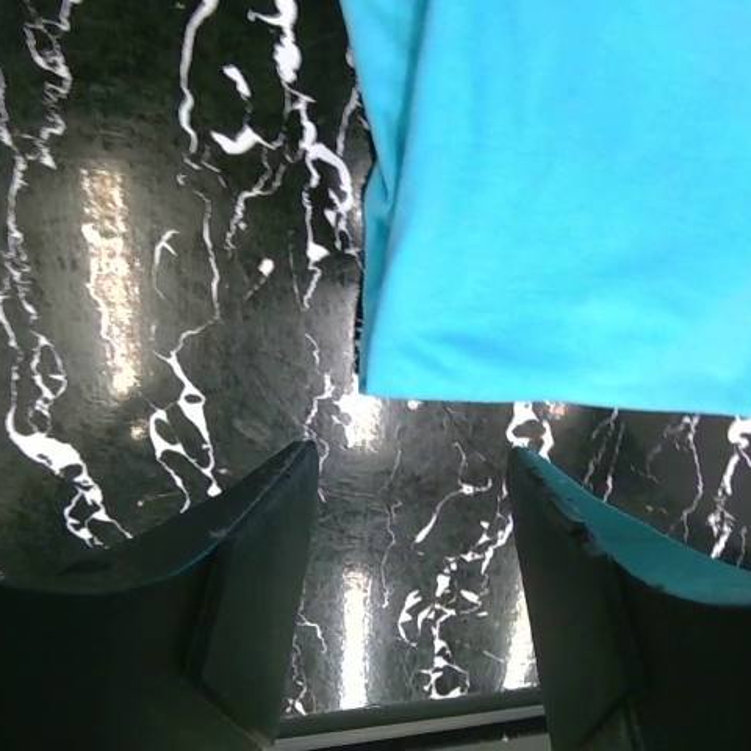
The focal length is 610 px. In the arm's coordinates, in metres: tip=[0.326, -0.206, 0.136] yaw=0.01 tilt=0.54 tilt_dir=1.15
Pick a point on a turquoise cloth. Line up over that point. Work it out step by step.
Turquoise cloth: pixel (617, 191)
Where the gripper would land: (346, 319)
Gap right in the image ~ 0.106 m
Gap up in the image ~ 0.054 m
Image right, in the arm's axes = (cos(yaw), sin(yaw)) = (cos(0.01), sin(0.01)) = (1.000, 0.010)
Image up, in the arm's axes = (-sin(yaw), cos(yaw)) = (-0.010, 1.000)
Move = gap right * image right + gap up * image up = 0.106 * (1.000, 0.010) + 0.054 * (-0.010, 1.000) = (0.105, 0.055) m
Goal = tip + move = (0.326, -0.206) + (0.105, 0.055) = (0.431, -0.151) m
Distance to move = sqrt(0.105**2 + 0.055**2) = 0.119 m
Lined up before the move (within 0.02 m)? 0.119 >= 0.02, so no
